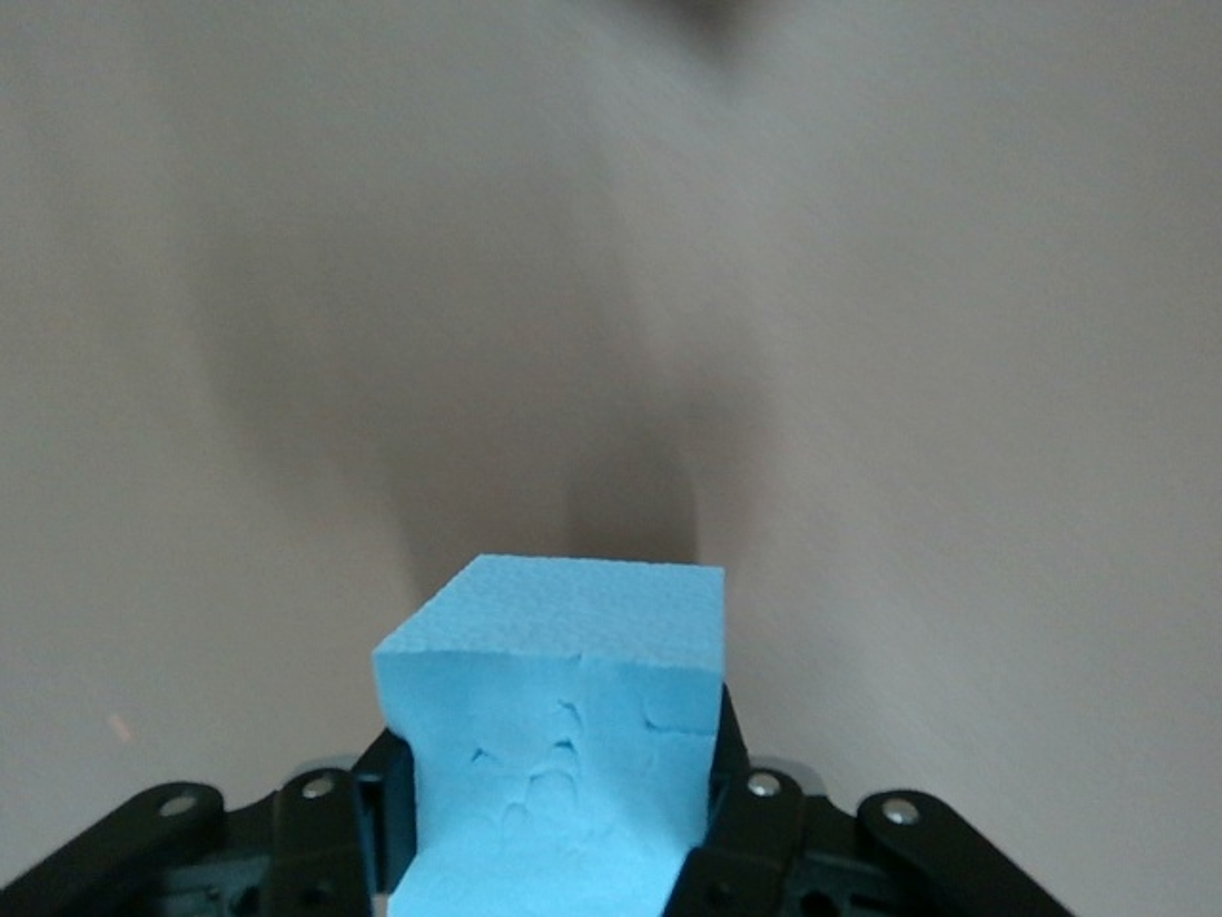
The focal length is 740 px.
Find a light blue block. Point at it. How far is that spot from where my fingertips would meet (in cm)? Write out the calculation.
Where the fingertips would meet: pixel (570, 746), depth ≈ 16.4 cm
Light blue block: pixel (548, 688), depth ≈ 12.5 cm
Ahead = object depth − fingertip depth = 12.5 − 16.4 = -3.9 cm
Right of the fingertips ≈ -0.1 cm
Down from the fingertips ≈ -2.5 cm
Total distance = √(ahead² + right² + down²) = √((-3.9)² + (-0.1)² + (-2.5)²) = 4.6 cm
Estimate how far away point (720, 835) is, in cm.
9.7
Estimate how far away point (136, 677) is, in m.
0.217
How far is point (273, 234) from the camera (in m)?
0.193
